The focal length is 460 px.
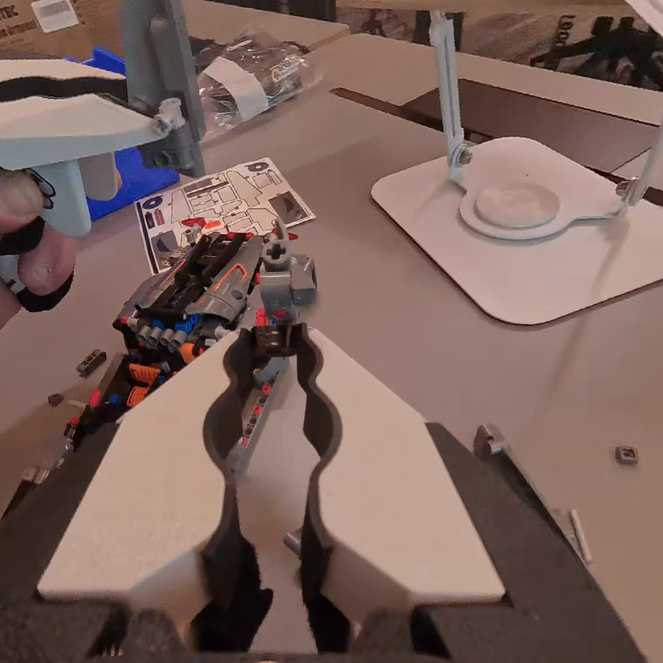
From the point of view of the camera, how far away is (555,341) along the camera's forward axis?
31.2 centimetres

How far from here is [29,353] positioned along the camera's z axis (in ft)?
1.132

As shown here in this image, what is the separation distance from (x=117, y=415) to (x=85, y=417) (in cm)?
2.2

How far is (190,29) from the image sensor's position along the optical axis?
0.972 m

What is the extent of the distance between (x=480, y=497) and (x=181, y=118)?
169mm

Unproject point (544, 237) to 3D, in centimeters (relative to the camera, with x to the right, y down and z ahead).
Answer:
(15.7, -6.8, 38.1)

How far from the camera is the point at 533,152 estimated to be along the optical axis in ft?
1.536

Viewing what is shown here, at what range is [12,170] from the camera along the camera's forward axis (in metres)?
0.180

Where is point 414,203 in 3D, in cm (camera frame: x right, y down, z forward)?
(6.9, -11.1, 43.3)

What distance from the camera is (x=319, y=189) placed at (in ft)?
1.560

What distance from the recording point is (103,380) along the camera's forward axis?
30.0 cm

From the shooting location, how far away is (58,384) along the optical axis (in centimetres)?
31.9

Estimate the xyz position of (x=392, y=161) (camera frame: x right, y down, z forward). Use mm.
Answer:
(57, -169, 497)

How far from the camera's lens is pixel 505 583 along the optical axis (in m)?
0.065

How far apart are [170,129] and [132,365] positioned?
0.161 metres

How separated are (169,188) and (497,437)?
44.1 centimetres
